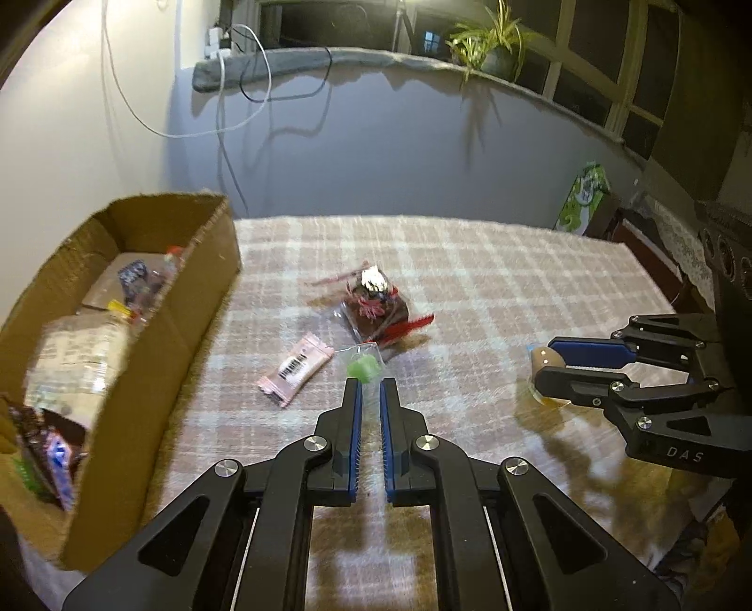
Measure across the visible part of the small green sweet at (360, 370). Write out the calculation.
True size ≈ 1.4 cm
Edge pixels: (350, 376), (377, 362)
Size in pixels = sqrt((377 - 350)^2 + (376 - 362)^2) = 30 px
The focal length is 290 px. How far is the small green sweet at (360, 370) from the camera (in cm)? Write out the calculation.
Distance from the camera = focal length * true size / size in pixels = 290 * 1.4 / 30 = 13.5 cm
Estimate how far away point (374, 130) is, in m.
0.572
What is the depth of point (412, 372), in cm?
17.8
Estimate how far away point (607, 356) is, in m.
0.130
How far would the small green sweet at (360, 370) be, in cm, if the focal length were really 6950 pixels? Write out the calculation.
Distance from the camera = focal length * true size / size in pixels = 6950 * 1.4 / 30 = 324.3 cm
